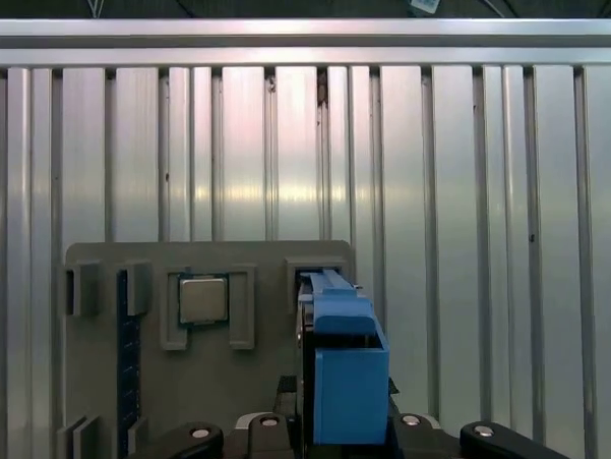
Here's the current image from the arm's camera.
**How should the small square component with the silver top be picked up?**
Gently, by its edges.

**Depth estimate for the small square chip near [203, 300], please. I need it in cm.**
28.1

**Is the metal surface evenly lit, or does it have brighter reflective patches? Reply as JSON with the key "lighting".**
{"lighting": "brighter reflective patches"}

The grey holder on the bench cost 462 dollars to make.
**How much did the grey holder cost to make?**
The grey holder cost 462 dollars to make.

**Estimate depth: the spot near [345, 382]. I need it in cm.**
11.1

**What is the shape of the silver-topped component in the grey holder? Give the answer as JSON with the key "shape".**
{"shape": "square with rounded corners"}

